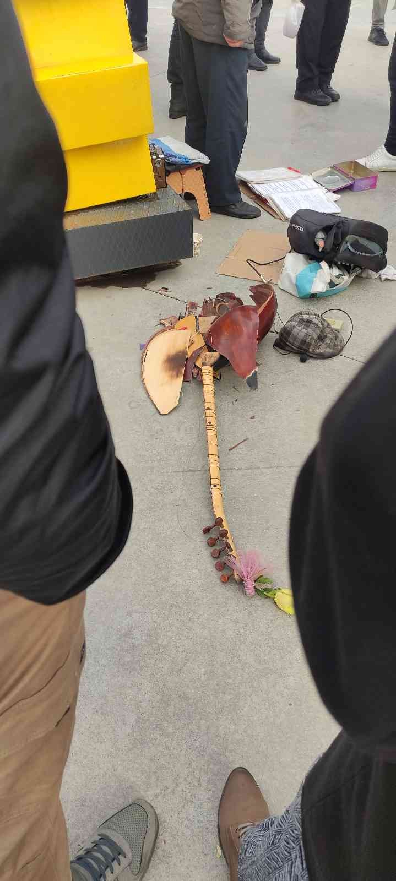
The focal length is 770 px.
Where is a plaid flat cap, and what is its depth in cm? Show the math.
Location: (309, 337)
Edges: (280, 331), (344, 342)
Size in pixels = √((344 - 280)² + (342 - 331)²) = 65 px
Physical size ≈ 23.4 cm
Distance = focal length · physical size / size in pixels = 770 · 23.4 / 65 = 277.2 cm
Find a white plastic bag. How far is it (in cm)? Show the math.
Location: (313, 277)
Edges: (281, 274), (352, 280)
Size in pixels = √((352 - 281)² + (280 - 274)²) = 71 px
Physical size ≈ 28.4 cm
Distance = focal length · physical size / size in pixels = 770 · 28.4 / 71 = 308.0 cm
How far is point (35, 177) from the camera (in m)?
1.122
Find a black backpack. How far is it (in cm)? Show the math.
Location: (338, 240)
Edges: (288, 227), (385, 251)
Size in pixels = √((385 - 288)² + (251 - 227)²) = 100 px
Physical size ≈ 39.4 cm
Distance = focal length · physical size / size in pixels = 770 · 39.4 / 100 = 303.4 cm
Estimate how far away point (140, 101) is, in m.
2.819
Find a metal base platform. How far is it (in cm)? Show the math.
Location: (129, 234)
Edges: (69, 248), (191, 220)
Size in pixels = √((191 - 69)² + (248 - 220)²) = 125 px
Physical size ≈ 49.7 cm
Distance = focal length · physical size / size in pixels = 770 · 49.7 / 125 = 306.2 cm
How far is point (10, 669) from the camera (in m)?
1.332
